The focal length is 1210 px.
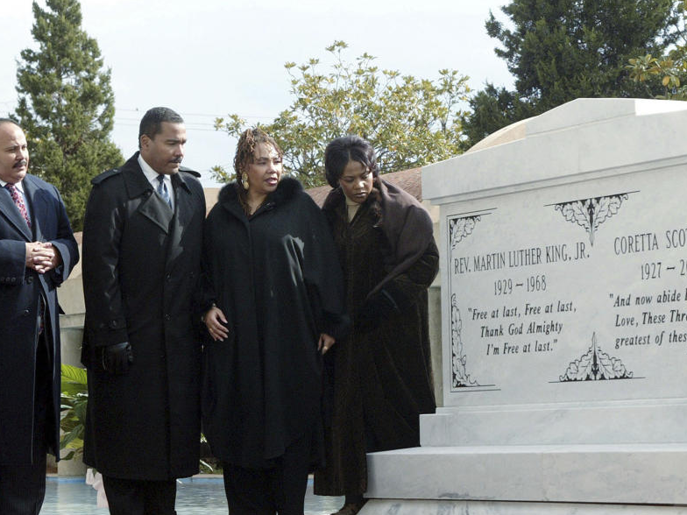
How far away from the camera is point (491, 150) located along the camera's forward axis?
6.47 m

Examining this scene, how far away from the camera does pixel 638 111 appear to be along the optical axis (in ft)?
19.4

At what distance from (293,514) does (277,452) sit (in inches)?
14.1

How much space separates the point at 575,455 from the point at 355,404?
122cm

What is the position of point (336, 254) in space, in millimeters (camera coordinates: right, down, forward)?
(-32, -15, 5911)

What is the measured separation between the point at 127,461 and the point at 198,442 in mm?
338

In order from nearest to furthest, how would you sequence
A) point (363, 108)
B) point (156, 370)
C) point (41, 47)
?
point (156, 370) < point (363, 108) < point (41, 47)

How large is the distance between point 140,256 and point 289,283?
717 mm

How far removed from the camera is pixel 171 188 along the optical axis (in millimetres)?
5715

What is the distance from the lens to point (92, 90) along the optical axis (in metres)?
36.1

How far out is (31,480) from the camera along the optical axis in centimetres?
520

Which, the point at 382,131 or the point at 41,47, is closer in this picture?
the point at 382,131

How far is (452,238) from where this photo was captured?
21.9ft

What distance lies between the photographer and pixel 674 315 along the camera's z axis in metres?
5.65

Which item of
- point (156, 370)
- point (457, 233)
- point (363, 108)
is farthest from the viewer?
point (363, 108)

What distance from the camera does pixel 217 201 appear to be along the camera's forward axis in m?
6.00

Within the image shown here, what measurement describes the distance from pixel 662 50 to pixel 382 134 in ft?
25.9

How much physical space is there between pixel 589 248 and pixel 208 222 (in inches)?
73.7

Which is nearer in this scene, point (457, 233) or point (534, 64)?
point (457, 233)

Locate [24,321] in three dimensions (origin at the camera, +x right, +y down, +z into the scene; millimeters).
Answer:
(-1371, 277, 5197)

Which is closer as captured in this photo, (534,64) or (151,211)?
(151,211)

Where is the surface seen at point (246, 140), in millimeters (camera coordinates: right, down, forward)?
(-465, -562, 5819)

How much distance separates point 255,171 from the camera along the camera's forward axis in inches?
230
